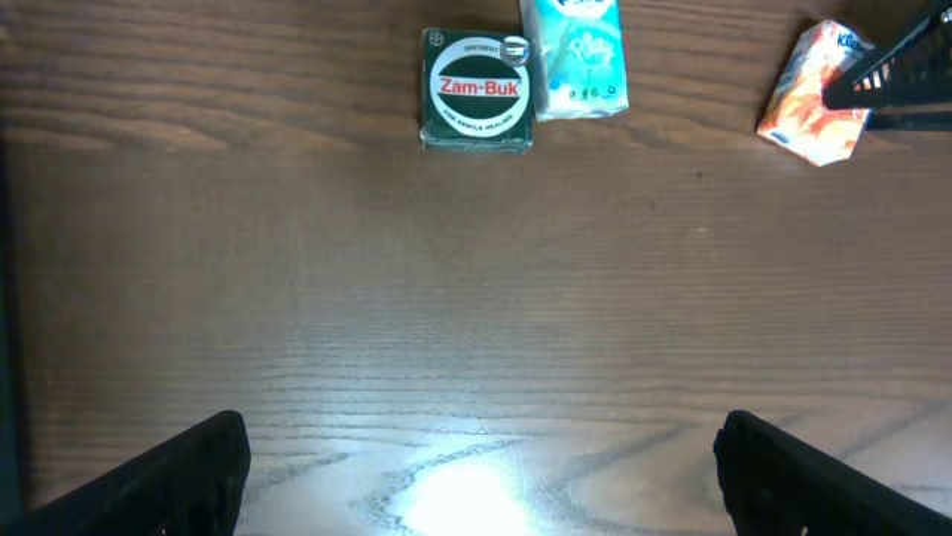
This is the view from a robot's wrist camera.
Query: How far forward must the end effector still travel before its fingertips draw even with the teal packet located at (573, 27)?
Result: 9.0 inches
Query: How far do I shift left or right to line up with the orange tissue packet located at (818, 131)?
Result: 8.2 inches to the right
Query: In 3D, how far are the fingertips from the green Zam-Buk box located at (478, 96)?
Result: 8.6 inches
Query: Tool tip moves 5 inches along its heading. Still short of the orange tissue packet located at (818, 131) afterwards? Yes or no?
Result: Yes
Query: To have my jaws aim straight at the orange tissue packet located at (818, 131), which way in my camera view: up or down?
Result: Up
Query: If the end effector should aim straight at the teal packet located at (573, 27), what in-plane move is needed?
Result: 2.0 inches to the right; 3.0 inches up
